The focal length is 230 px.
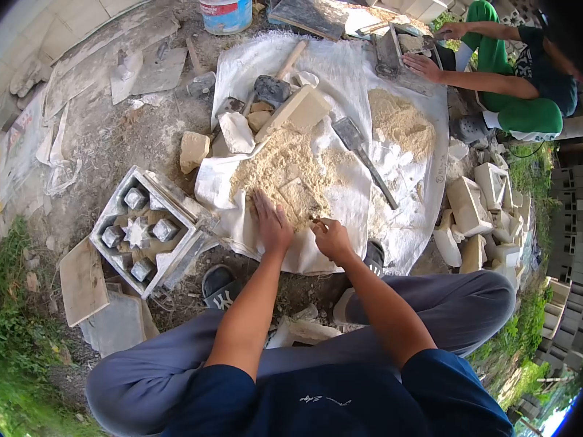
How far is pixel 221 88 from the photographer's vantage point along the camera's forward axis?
0.550m

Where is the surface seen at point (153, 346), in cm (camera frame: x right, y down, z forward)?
(-22.3, 20.9, 27.1)

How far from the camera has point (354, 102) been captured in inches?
24.48

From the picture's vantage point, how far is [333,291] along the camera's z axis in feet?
2.136

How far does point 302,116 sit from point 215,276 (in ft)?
1.636

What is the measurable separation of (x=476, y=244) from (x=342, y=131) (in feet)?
2.060

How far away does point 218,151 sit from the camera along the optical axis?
1.937ft

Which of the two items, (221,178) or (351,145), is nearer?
(221,178)

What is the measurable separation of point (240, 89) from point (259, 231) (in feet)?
1.420

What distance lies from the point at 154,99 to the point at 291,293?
0.736m

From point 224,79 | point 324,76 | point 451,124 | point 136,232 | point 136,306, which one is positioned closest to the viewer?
point 136,232

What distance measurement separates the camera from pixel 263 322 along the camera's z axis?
0.373m

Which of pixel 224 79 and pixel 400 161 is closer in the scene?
pixel 224 79

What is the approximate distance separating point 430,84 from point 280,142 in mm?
661

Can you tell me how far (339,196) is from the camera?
2.099 ft

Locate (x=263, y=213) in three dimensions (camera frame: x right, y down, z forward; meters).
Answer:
(-0.072, -0.013, 0.571)

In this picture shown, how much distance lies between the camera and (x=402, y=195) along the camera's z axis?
68.0 centimetres

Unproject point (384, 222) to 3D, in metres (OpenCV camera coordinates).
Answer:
(0.293, 0.010, 0.666)

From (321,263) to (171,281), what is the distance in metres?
0.423

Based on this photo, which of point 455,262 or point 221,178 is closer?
point 221,178

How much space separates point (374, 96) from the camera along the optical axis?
641 millimetres

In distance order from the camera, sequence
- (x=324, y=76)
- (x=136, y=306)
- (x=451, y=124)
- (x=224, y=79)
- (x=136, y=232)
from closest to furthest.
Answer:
(x=136, y=232), (x=136, y=306), (x=224, y=79), (x=324, y=76), (x=451, y=124)

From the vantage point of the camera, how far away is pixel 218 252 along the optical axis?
597 mm
